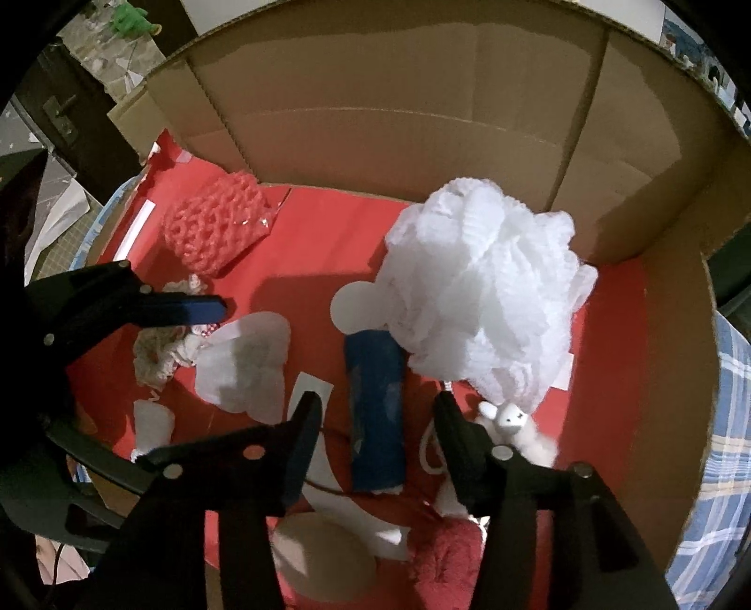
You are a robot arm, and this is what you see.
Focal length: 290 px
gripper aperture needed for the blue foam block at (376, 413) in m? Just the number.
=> 0.023
